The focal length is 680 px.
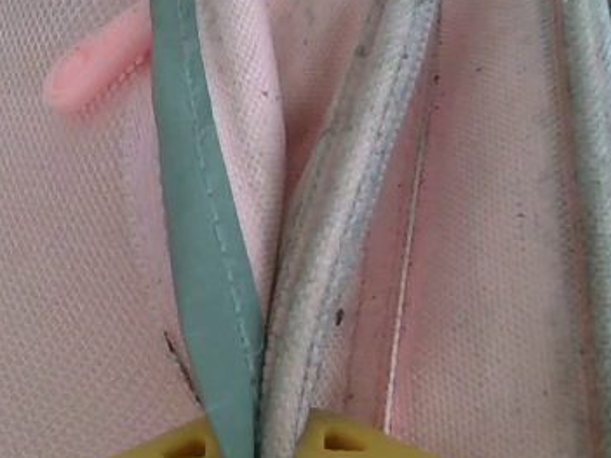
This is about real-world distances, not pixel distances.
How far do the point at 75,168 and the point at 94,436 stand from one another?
4.7cm

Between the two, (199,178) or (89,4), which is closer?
(199,178)

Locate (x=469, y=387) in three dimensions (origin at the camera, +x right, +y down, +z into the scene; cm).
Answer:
(2.3, 2.2, 9.9)

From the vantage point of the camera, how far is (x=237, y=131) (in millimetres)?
92

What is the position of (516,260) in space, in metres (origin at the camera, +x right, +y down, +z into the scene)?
(0.030, 0.004, 0.101)

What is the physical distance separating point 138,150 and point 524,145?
0.206ft

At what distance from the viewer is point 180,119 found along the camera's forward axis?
0.091 metres

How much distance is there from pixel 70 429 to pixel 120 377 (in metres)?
0.013

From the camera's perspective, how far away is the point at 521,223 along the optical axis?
0.334 feet

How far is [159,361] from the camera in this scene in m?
0.112

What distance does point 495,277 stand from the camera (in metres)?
0.101

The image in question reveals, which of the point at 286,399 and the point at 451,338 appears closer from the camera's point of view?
the point at 286,399

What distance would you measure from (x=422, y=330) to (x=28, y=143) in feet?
0.258

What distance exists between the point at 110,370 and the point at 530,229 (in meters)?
0.071

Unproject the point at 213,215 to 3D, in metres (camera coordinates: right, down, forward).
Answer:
(-0.012, -0.002, 0.086)

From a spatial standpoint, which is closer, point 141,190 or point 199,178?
point 199,178

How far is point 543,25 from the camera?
4.17 inches

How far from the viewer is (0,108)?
4.99 inches

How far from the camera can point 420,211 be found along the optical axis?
109mm

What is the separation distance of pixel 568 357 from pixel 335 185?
0.131 ft

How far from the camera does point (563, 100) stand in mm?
102
